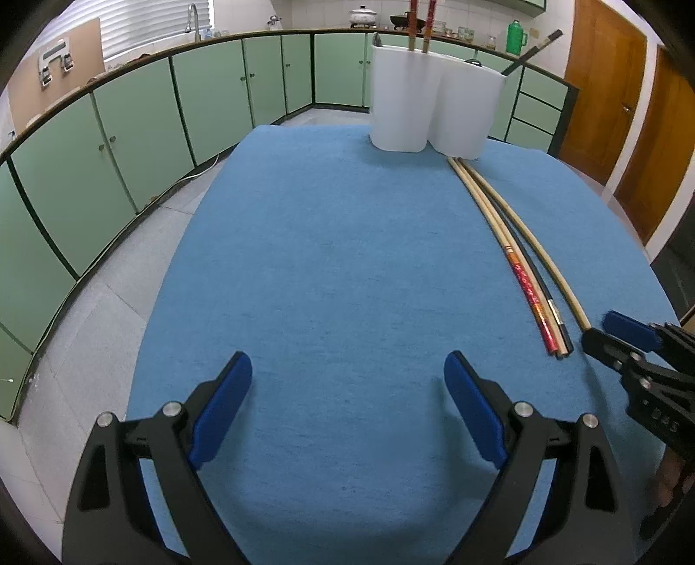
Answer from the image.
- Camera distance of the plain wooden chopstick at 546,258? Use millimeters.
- 170 mm.
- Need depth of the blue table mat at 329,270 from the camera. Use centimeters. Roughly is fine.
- 16 cm.
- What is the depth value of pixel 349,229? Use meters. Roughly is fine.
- 0.19 m.
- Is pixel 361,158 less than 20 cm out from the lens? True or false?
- False.
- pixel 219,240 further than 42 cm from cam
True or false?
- False.
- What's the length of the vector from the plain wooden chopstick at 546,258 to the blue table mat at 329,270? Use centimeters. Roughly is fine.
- 17 cm.
